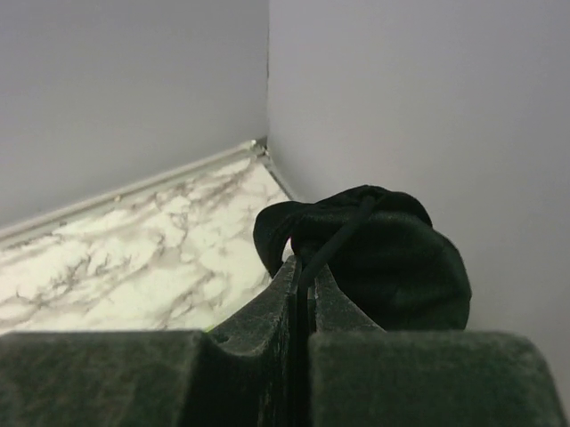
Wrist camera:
pixel (372, 237) or pixel (453, 227) nearer to camera Answer: Pixel (372, 237), I think.
Pixel (232, 245) and pixel (354, 230): which of them is farther from the lens? Answer: Pixel (232, 245) lies farther out.
Pixel (372, 237) from pixel (550, 172), distance? Answer: It comes to 236mm.
What's the distance from my viewpoint to pixel (550, 172)? Answer: Maybe 296mm.
What is the distance between the camera and pixel (60, 134)? Answer: Depth: 559mm.
What's the depth of pixel (289, 229) in this frame? Answer: Close to 163mm.
